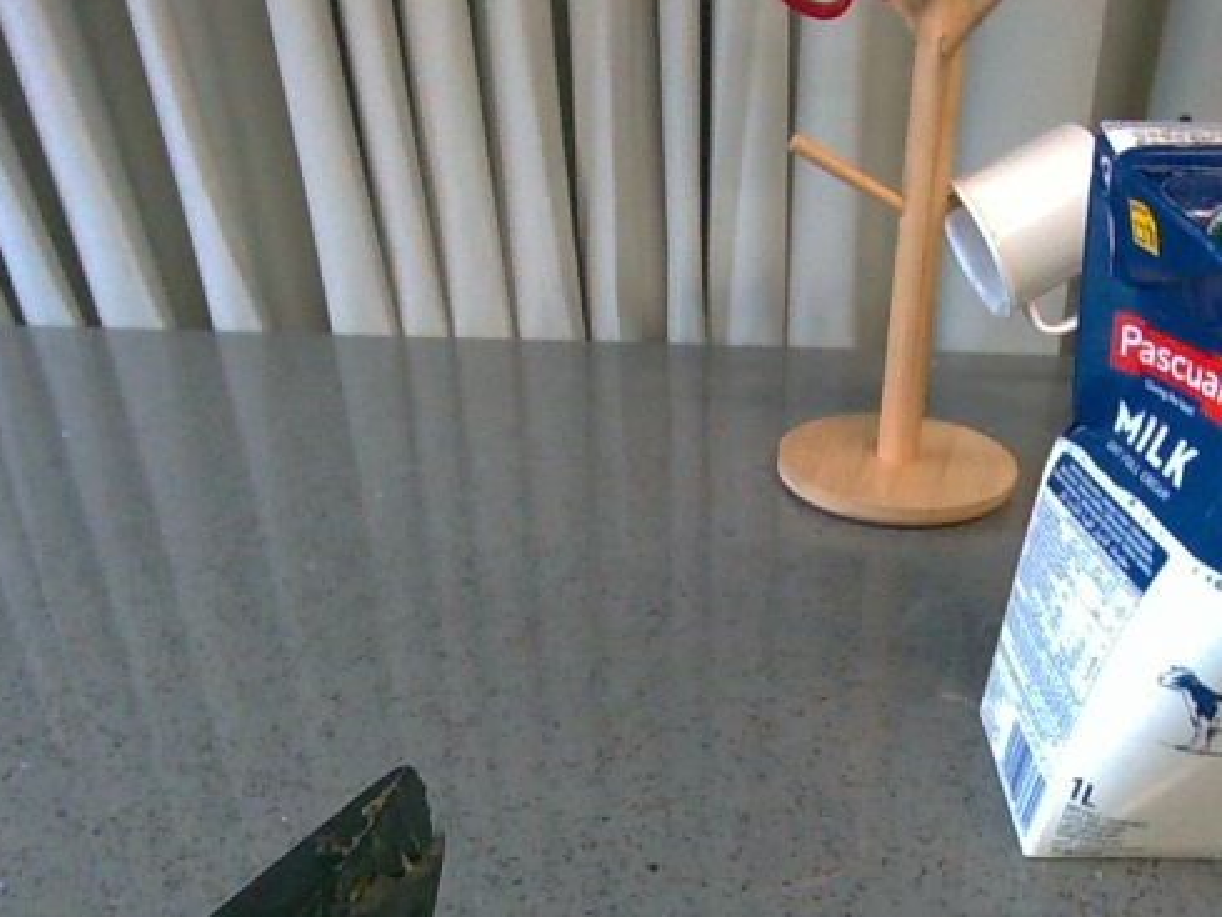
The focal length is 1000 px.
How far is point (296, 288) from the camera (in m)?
0.750
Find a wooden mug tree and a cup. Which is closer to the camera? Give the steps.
Wooden mug tree: at (905, 468), depth ≈ 52.5 cm
Cup: at (1018, 226), depth ≈ 44.7 cm
Depths: 44.7 < 52.5
Closer: cup
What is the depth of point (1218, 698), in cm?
24.6
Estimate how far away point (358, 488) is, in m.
0.512
